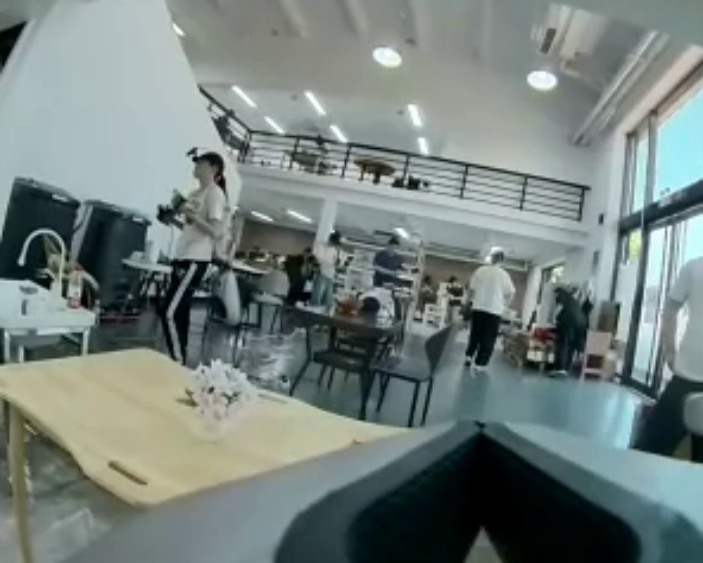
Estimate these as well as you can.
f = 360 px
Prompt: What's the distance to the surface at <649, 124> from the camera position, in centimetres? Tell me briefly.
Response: It's about 382 cm away.

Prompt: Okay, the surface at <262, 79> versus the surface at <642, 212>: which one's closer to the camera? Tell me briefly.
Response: Closer: the surface at <642, 212>

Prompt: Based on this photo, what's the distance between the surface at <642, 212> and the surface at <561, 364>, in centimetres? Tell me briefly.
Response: 257 cm

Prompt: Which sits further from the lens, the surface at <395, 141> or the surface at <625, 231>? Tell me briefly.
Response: The surface at <395, 141> is further away.

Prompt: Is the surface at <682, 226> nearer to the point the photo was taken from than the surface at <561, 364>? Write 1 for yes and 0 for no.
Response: 1

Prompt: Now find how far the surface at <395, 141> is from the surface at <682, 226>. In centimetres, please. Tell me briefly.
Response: 550 cm

